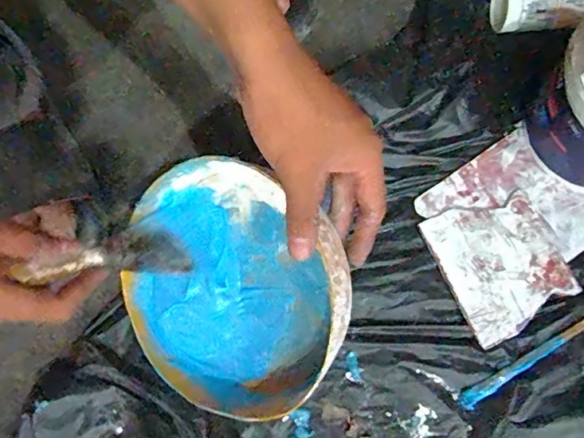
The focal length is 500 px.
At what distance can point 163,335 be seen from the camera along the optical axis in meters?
0.43

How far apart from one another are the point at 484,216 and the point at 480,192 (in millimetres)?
25

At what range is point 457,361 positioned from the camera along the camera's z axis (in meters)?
0.43

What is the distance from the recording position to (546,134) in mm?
472

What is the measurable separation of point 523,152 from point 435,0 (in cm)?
18.9

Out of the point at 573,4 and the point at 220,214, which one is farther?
the point at 573,4

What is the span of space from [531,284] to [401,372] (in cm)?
14.2

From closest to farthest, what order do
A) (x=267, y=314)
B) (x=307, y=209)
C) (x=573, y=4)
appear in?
(x=307, y=209) < (x=267, y=314) < (x=573, y=4)

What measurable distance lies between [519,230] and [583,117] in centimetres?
12.0

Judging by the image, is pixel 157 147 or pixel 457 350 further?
pixel 157 147

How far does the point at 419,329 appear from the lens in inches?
17.51

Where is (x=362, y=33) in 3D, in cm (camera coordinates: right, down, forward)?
(7.6, -20.0, 53.5)

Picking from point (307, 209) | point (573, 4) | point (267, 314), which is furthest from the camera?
point (573, 4)

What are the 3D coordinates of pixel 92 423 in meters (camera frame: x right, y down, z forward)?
(-0.166, 0.171, 0.419)

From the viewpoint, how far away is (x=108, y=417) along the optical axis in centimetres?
42.1

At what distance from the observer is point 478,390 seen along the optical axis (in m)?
0.43

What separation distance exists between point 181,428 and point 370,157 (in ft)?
0.93

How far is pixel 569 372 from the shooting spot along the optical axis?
1.411 feet

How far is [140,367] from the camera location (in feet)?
1.43

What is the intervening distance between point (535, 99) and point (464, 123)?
72 millimetres

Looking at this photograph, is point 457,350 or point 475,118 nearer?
point 457,350

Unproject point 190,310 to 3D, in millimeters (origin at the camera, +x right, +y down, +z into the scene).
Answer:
(-87, 78, 426)

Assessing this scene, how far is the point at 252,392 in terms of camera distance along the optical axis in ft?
1.34
